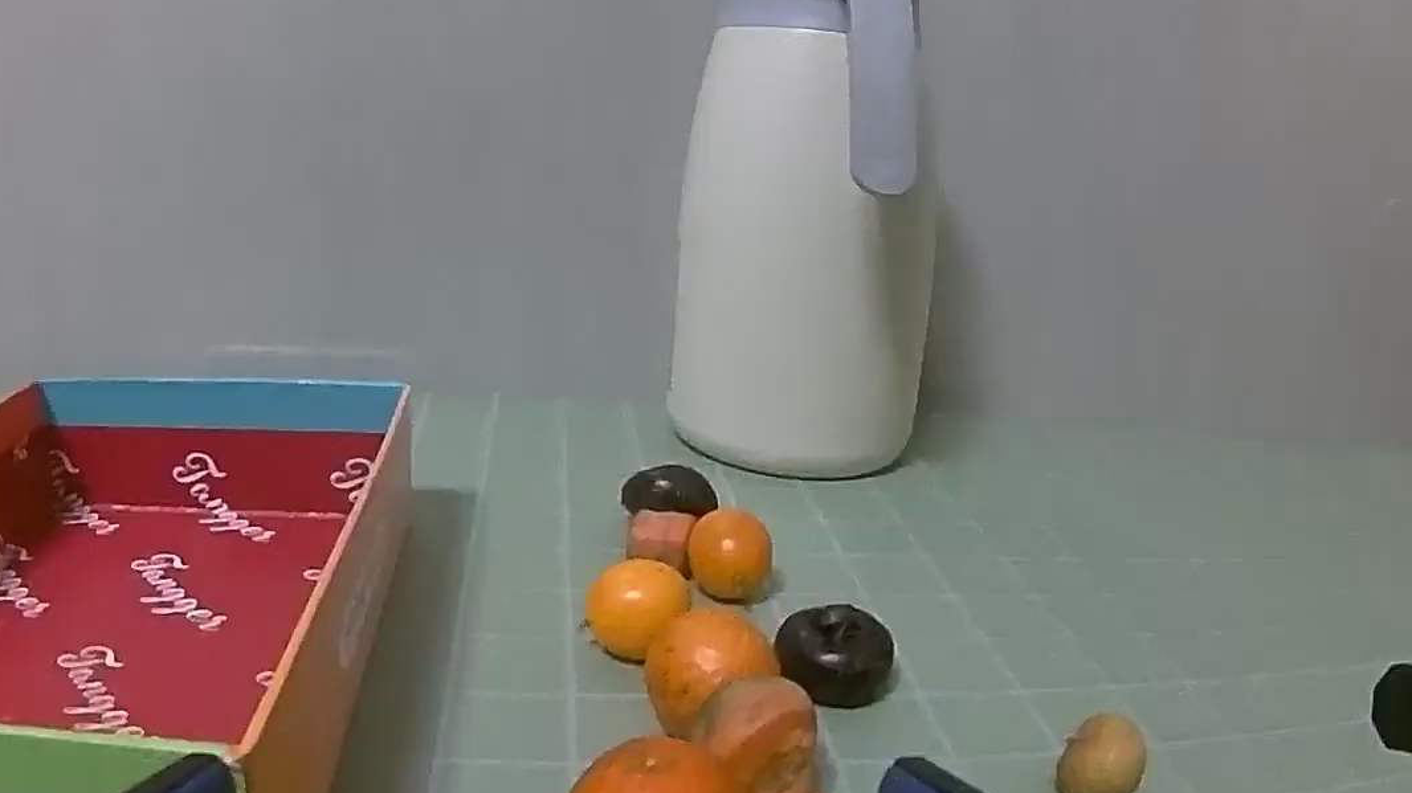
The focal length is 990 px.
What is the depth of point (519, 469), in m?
0.465
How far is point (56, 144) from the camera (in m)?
0.545
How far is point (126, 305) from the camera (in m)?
0.588
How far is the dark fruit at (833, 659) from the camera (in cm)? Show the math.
Actual size ≈ 3.2 cm
Edge pixels: (833, 604), (833, 707)
Apparent size = 707 - 604 = 103 px
Depth = focal length * actual size / apparent size = 990 * 3.2 / 103 = 30.8 cm
